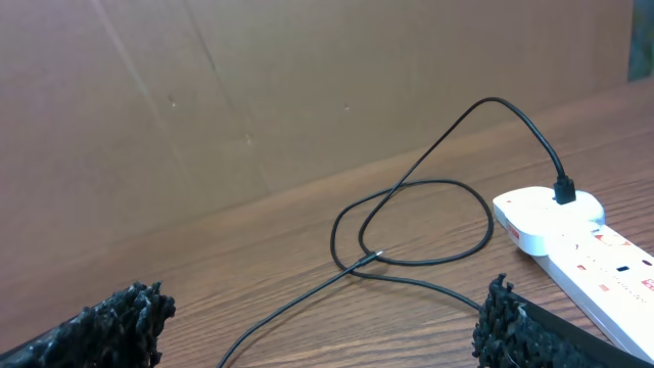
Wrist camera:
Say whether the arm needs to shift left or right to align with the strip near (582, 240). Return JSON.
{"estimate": "right"}
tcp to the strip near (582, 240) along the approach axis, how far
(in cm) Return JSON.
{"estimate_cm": 15.9}
